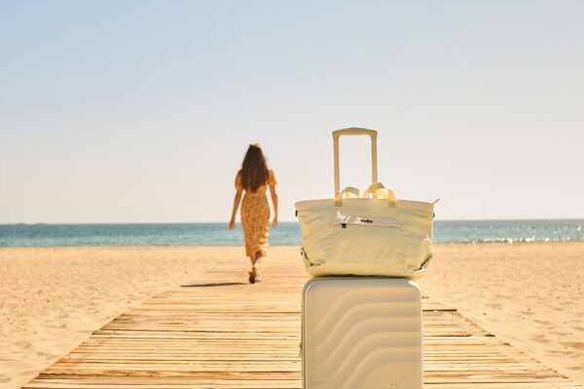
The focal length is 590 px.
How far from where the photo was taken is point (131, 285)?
12.4 meters

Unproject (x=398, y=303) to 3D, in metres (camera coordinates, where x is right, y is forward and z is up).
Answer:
(0.49, 2.73, -0.50)

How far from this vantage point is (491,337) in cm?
534

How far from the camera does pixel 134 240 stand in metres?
56.2

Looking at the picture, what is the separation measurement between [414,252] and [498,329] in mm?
4677

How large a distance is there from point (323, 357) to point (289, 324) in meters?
3.32

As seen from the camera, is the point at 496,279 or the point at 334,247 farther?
the point at 496,279

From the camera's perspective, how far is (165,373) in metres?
4.11

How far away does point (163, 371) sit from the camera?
4189mm

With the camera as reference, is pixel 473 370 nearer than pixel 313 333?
No

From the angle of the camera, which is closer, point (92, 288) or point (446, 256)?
point (92, 288)

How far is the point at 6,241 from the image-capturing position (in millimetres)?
51724

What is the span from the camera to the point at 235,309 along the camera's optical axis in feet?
22.6

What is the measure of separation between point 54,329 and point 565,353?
571 centimetres

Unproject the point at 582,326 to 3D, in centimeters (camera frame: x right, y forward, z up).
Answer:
(348, 714, -159)

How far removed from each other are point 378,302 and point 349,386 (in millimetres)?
419

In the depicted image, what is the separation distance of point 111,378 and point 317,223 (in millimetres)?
2142

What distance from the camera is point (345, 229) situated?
2659 mm

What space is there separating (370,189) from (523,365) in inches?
85.9

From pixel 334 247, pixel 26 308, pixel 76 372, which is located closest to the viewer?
pixel 334 247

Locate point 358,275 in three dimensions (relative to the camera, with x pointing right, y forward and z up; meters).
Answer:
(0.31, 2.76, -0.38)

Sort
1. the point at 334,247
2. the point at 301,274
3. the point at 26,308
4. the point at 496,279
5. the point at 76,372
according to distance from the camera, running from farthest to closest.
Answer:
the point at 496,279
the point at 301,274
the point at 26,308
the point at 76,372
the point at 334,247

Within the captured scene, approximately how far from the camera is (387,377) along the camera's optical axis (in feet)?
9.00
